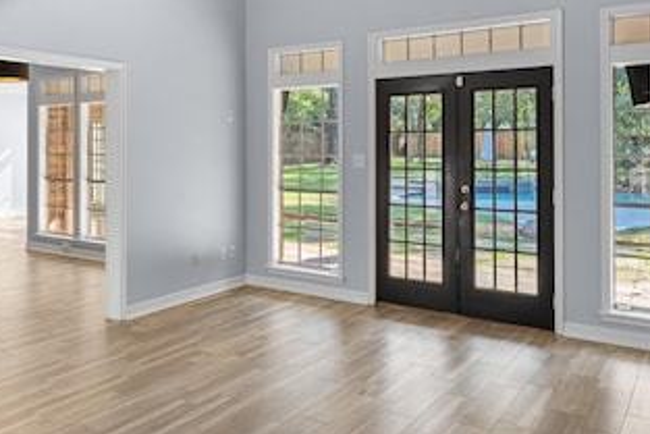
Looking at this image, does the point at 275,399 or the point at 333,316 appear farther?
the point at 333,316

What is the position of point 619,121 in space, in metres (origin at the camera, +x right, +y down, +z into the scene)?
(2.25, -0.74, 4.75)

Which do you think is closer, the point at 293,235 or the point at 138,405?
the point at 138,405

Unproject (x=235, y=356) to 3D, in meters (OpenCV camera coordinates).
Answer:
(-0.64, 0.96, 4.60)

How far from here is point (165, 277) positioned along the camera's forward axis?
588cm

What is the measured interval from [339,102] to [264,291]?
6.77 feet

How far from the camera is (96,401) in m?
3.81

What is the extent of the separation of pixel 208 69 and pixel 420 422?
4.03 m

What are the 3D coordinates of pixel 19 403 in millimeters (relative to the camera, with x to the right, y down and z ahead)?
(-1776, 1066, 3785)

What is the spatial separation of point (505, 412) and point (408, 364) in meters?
0.89

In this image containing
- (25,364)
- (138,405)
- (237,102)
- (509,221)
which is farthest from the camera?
(237,102)

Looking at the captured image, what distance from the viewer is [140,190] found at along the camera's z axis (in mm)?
5607

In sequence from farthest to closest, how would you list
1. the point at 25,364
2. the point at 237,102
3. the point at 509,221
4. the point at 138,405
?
the point at 237,102 → the point at 509,221 → the point at 25,364 → the point at 138,405

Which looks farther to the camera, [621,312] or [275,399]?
[621,312]

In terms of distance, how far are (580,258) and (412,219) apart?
1503 millimetres

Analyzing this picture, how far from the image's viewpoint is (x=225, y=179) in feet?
21.2

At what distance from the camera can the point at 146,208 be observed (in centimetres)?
568

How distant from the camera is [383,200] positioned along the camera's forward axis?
235 inches

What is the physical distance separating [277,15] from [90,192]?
3.96 metres

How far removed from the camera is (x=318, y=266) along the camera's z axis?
21.0 feet

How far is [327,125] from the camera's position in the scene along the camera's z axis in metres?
6.23

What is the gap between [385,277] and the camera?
6021 millimetres

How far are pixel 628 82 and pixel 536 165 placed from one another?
3.07ft
